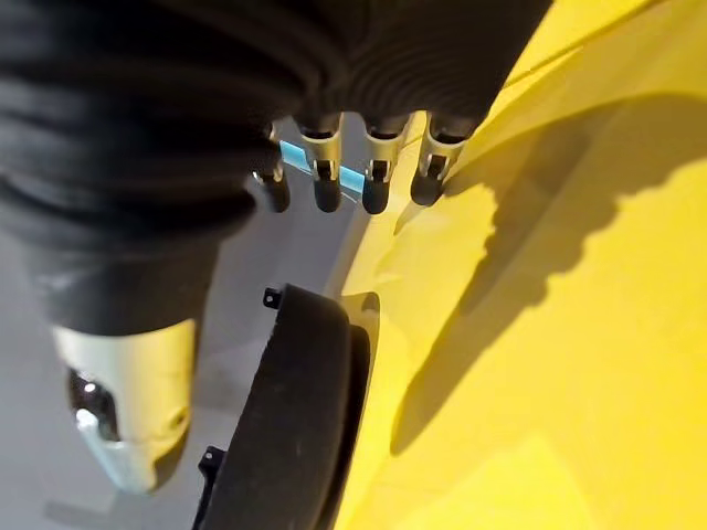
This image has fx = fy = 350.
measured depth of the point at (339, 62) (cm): 6.6
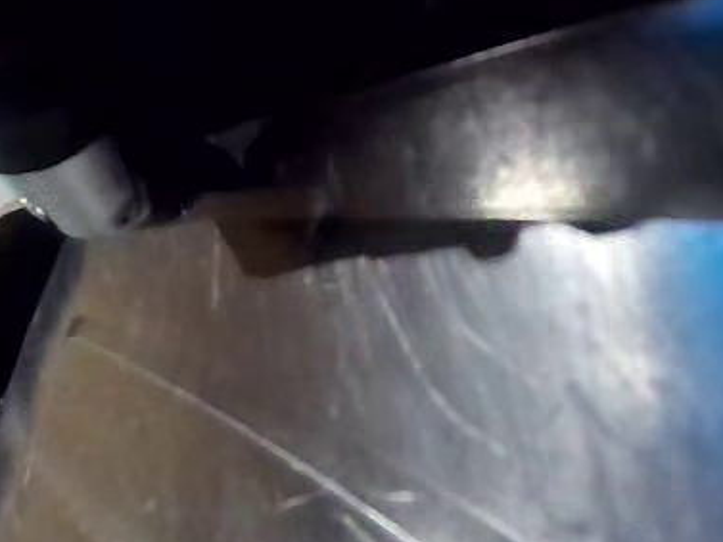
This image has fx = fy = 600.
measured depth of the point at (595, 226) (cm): 8.3
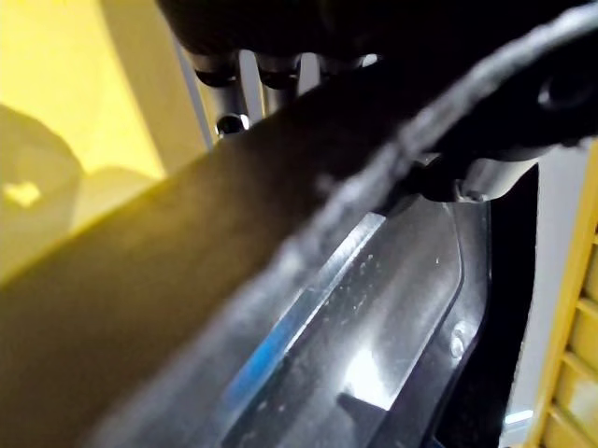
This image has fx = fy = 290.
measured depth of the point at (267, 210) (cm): 8.3
